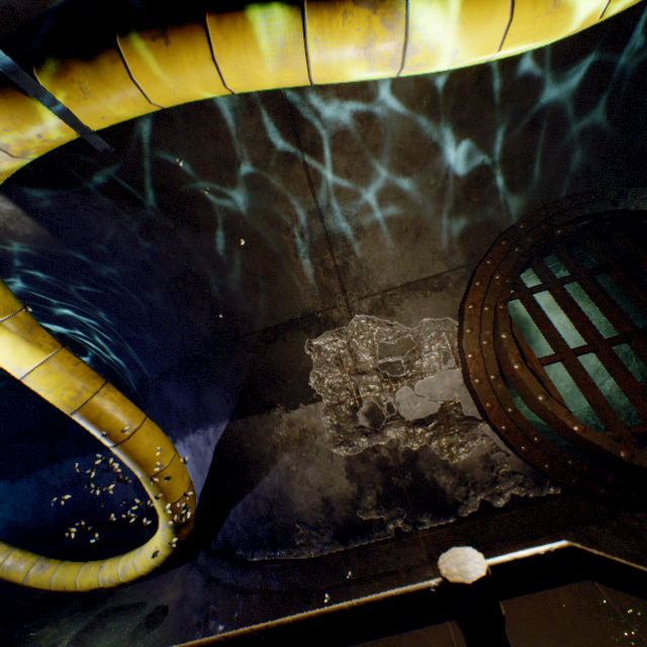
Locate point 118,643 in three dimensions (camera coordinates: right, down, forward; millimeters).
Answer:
(-2467, 3856, 3898)

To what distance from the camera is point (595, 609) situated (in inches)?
99.4

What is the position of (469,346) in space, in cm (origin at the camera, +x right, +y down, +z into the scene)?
(149, 23, 331)

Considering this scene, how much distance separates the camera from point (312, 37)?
160cm

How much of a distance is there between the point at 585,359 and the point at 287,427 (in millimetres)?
5337

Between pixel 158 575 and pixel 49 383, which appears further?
pixel 158 575

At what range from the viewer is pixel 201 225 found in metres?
3.23

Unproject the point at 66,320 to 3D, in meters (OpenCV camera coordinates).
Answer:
(-4.14, -0.04, 5.20)

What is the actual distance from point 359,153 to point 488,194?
1.44 m

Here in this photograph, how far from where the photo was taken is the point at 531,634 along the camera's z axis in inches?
98.3

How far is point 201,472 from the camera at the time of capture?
14.4 ft

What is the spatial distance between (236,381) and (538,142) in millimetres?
4053

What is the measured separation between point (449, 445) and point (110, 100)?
396 cm

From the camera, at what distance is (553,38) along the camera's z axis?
5.63 ft

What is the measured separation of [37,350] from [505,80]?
465 centimetres

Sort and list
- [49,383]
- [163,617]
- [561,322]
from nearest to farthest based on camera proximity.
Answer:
[49,383] → [163,617] → [561,322]

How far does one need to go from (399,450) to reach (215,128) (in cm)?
353

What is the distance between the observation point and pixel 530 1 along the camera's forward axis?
5.00ft

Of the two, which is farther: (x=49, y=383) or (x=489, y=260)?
(x=489, y=260)

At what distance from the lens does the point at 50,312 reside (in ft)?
16.4

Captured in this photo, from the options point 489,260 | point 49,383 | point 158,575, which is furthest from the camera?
point 158,575

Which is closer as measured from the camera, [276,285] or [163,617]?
[276,285]

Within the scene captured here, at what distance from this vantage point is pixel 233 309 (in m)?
3.69
